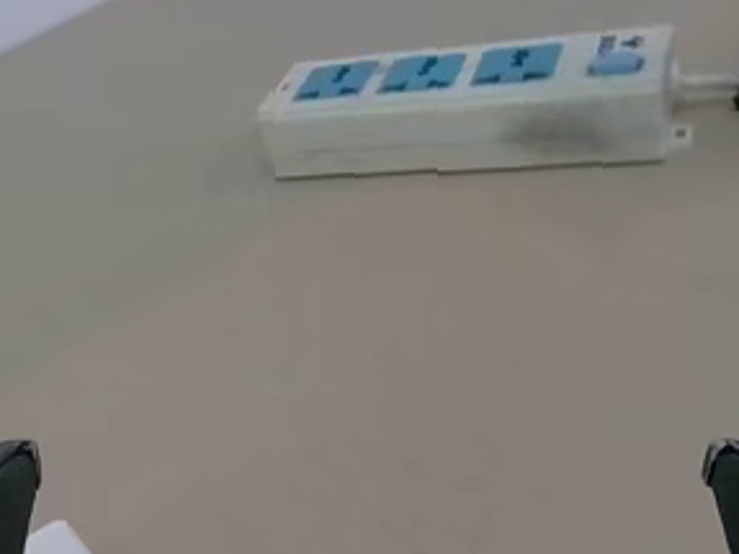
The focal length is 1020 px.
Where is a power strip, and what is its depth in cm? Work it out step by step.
Position in the image: (585, 99)
Endpoints: (262, 130), (672, 92)
Apparent size = sqrt((672 - 262)**2 + (130 - 92)**2) = 412 px
Real size ~ 16.8 cm
Depth = focal length * real size / apparent size = 1020 * 16.8 / 412 = 41.6 cm
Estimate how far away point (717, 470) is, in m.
0.099
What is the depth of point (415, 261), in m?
0.381
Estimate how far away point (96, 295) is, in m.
0.425
